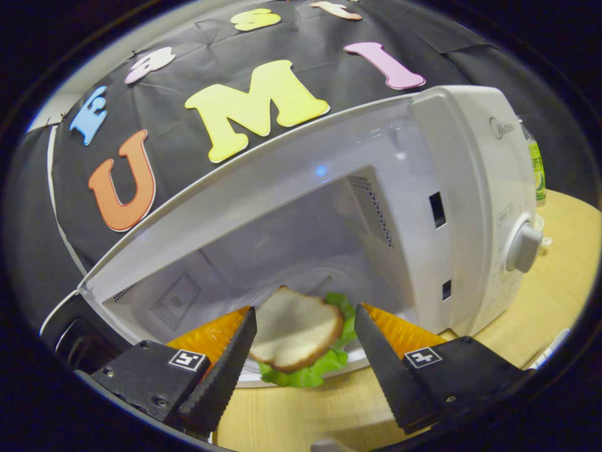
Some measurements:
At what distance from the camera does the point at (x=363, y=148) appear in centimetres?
roughly 8.8cm
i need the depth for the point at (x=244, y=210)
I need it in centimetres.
roughly 9.7cm
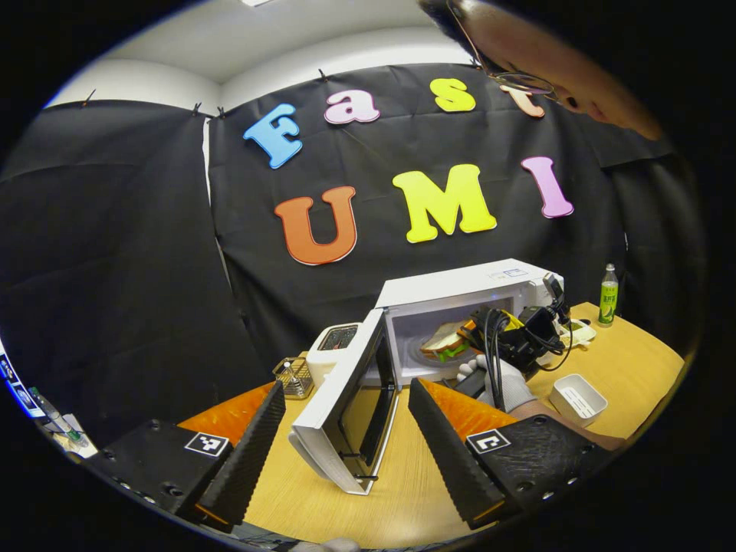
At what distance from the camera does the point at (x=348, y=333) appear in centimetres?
roughly 56.8cm
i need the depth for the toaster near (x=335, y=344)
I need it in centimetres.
roughly 51.2cm
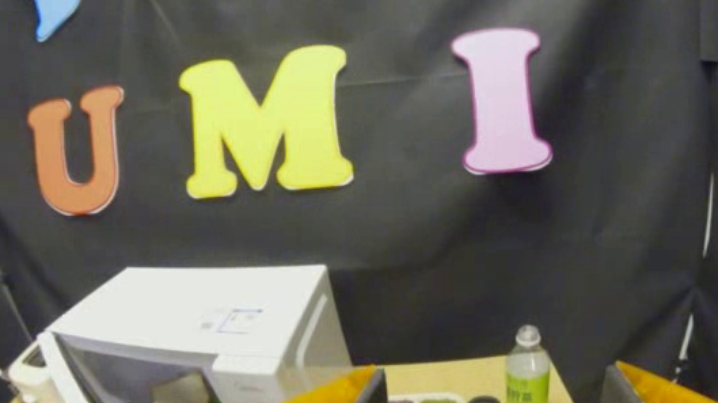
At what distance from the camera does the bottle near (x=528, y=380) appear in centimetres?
roughly 45.9cm
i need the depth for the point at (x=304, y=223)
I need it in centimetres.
roughly 85.1cm
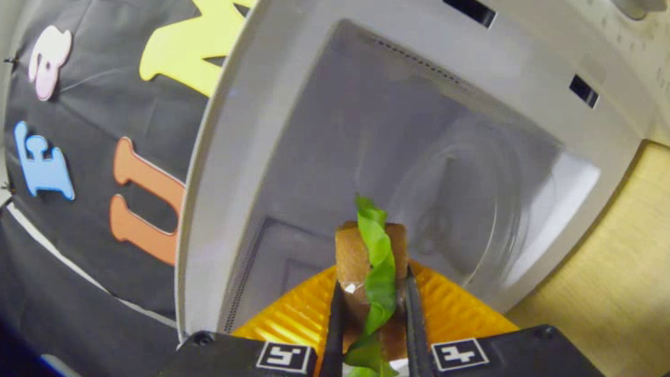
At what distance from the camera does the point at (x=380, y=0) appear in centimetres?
roughly 7.7cm
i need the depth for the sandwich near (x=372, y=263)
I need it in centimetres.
roughly 11.9cm
